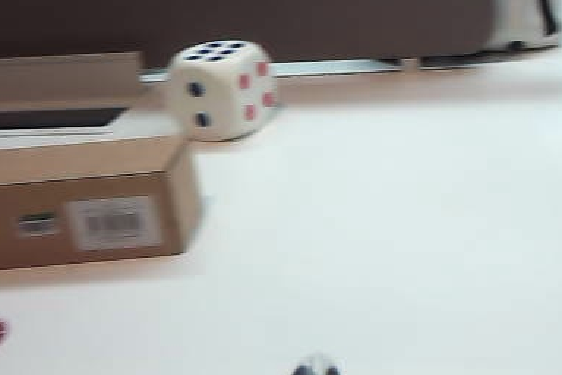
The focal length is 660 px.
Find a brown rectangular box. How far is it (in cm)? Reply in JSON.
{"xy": [104, 199], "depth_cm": 46.5}
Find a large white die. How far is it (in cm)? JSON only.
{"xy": [221, 85], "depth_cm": 63.0}
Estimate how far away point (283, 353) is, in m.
0.379
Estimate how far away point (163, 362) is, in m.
0.381
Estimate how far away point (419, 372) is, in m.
0.357
